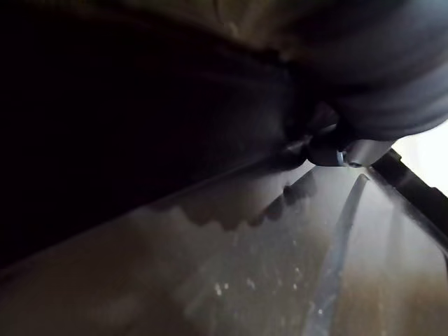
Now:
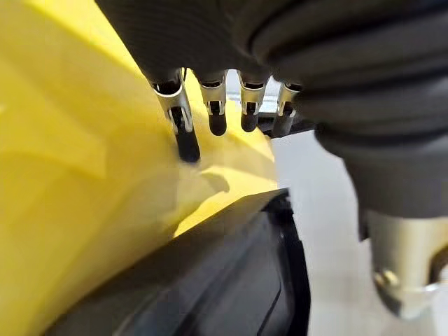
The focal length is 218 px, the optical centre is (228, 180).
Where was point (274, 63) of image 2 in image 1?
on the gripper
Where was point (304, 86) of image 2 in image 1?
on the gripper
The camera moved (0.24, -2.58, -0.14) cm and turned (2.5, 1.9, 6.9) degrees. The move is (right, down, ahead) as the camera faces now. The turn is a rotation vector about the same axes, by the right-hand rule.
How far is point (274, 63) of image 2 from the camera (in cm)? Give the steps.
Match in image 1: it moves with the camera, so can't triangulate
Depth ≈ 6.2 cm
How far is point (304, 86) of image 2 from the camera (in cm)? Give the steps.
Match in image 1: it moves with the camera, so can't triangulate
Depth ≈ 6.8 cm
